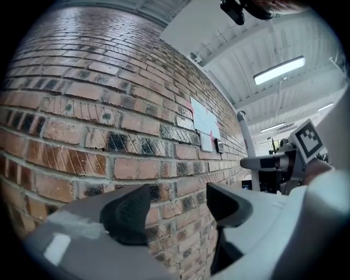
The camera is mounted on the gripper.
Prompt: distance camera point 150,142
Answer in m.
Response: ~0.224 m.

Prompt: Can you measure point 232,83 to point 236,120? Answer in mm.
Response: ~892 mm.

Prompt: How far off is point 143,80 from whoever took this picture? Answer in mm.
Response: ~260 mm.

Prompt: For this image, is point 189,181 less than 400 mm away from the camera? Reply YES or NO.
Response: YES.

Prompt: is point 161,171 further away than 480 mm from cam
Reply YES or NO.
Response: NO.

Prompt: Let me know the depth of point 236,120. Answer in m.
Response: ~1.368 m.

